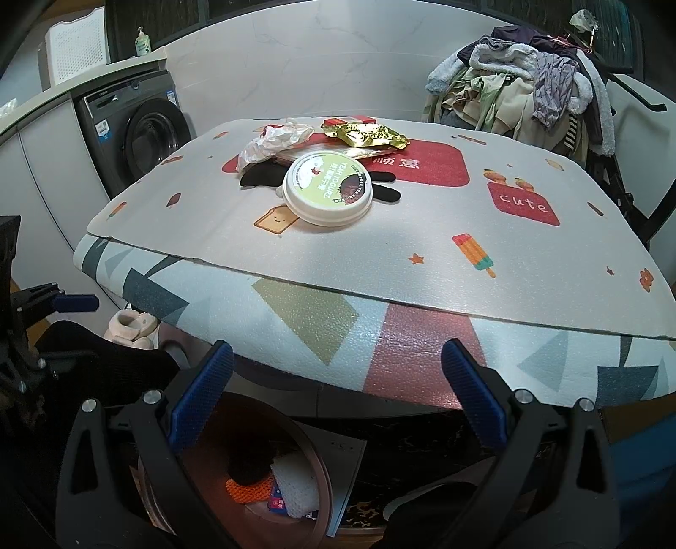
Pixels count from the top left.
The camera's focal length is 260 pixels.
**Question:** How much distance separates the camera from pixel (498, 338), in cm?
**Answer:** 14.8 centimetres.

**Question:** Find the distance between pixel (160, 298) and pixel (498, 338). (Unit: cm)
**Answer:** 28.1 centimetres.

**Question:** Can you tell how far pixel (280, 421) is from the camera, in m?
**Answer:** 0.263 metres.

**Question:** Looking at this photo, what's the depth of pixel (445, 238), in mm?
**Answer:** 216 millimetres.

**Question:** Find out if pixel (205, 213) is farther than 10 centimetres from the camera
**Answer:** Yes.

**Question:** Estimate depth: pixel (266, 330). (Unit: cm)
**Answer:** 17.4 centimetres.

